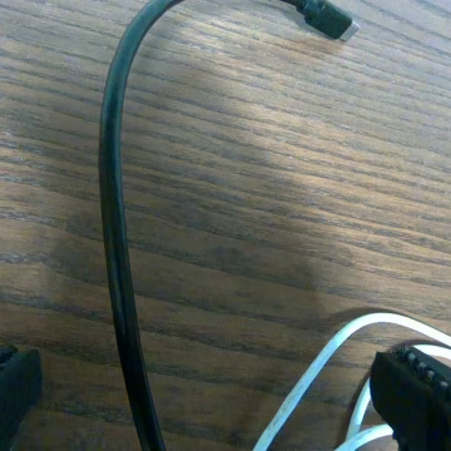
Ignoring sideways offset, the black plug is ahead of the fingertips along the gripper's pointing direction by 12.4 cm.
In the wrist camera view, aligning the jaws with the black plug takes a move of 5.0 cm right and 7.4 cm up.
